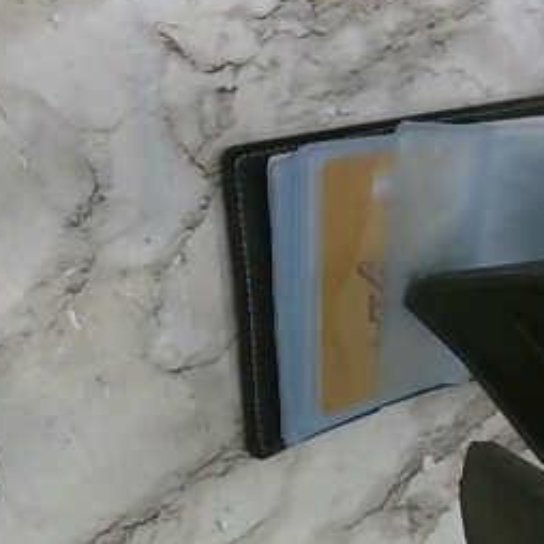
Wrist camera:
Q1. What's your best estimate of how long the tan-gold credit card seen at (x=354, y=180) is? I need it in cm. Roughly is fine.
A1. Best guess, 9 centimeters.

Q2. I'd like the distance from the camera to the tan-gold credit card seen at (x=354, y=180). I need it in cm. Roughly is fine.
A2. It's 27 centimeters away.

